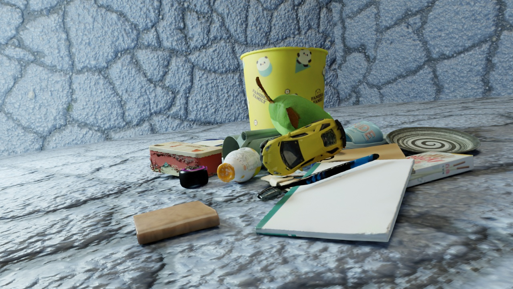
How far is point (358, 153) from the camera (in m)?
0.62
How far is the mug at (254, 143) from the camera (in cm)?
80.8
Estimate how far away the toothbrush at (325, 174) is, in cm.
50.5
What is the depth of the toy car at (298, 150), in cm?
62.3
